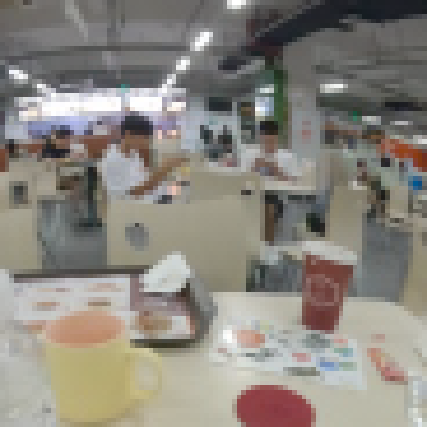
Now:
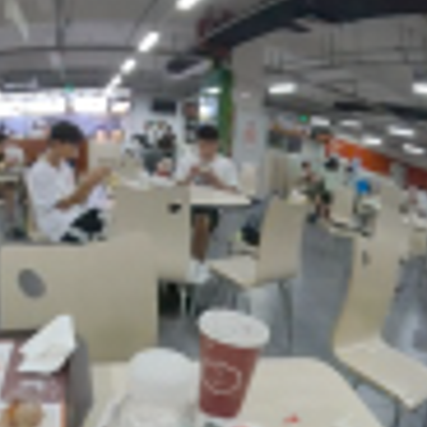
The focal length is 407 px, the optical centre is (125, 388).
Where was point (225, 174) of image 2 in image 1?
[287, 165]
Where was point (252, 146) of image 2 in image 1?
[309, 144]
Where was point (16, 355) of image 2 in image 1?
[136, 283]
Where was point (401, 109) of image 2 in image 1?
out of view
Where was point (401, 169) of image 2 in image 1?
out of view
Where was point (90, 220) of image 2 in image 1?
hidden
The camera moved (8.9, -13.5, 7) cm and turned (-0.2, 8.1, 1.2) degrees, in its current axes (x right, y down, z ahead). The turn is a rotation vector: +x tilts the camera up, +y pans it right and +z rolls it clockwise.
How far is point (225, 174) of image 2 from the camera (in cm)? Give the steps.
In image 1: (287, 165)
Lens distortion: too large to triangulate
Estimated depth ≈ 269.0 cm
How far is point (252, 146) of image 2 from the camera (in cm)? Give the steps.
In image 1: (309, 144)
Lens distortion: too large to triangulate
Estimated depth ≈ 562.5 cm
